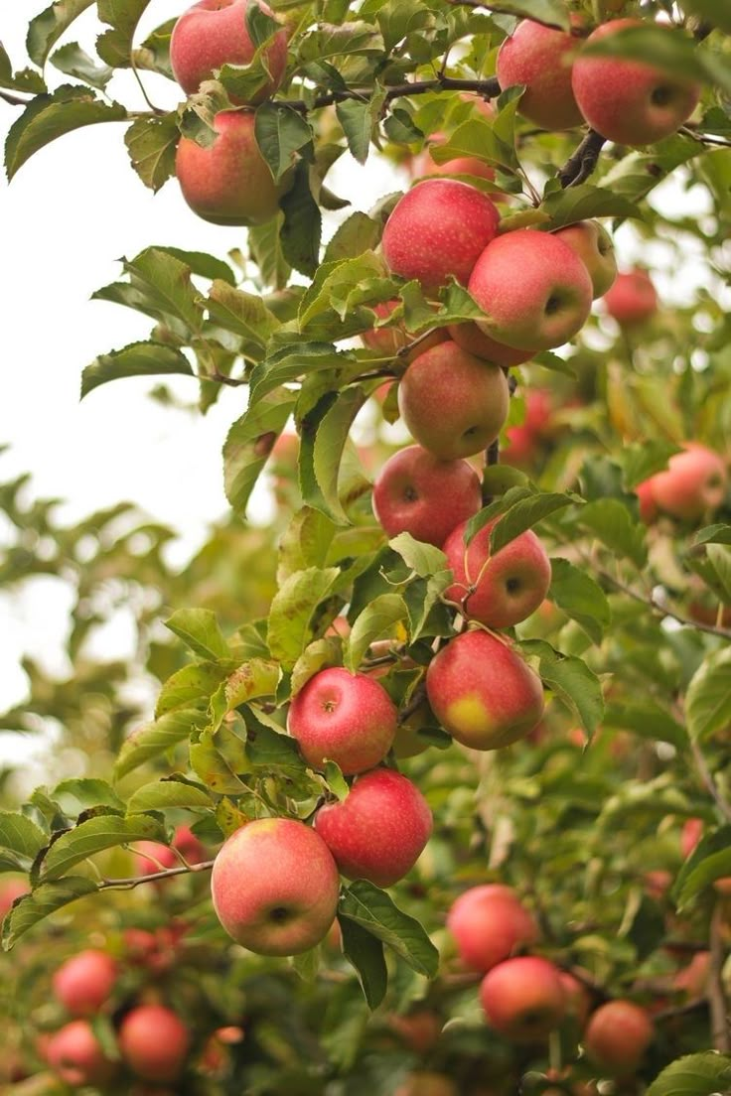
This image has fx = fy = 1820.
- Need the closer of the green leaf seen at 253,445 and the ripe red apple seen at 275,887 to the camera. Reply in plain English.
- Looks like the ripe red apple.
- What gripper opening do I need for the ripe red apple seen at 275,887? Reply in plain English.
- 7.4 cm wide.
